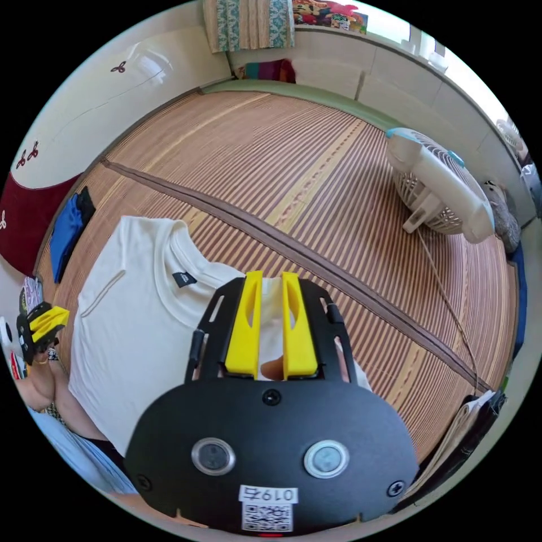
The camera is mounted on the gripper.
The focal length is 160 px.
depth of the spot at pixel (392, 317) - 21.5 centimeters
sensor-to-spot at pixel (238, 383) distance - 4.8 centimeters
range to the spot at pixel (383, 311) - 21.8 centimeters
